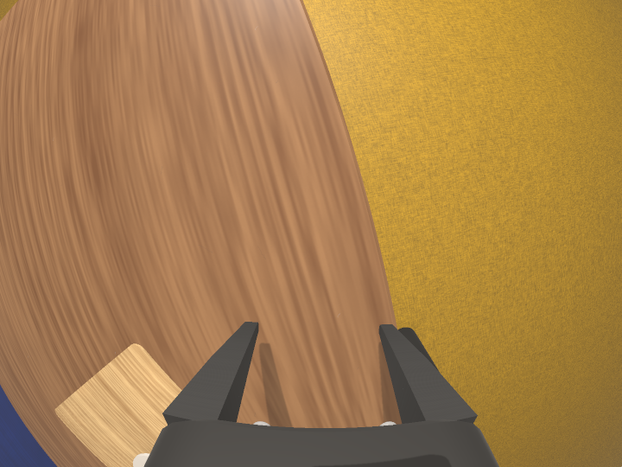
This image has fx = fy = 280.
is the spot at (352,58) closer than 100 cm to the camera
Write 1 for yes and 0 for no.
1

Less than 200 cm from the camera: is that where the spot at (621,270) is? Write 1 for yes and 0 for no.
1

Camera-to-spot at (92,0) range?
13.0 cm

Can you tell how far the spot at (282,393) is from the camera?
17.0 cm

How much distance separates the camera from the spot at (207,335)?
16.5 cm

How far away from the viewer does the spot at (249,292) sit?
15.9 cm

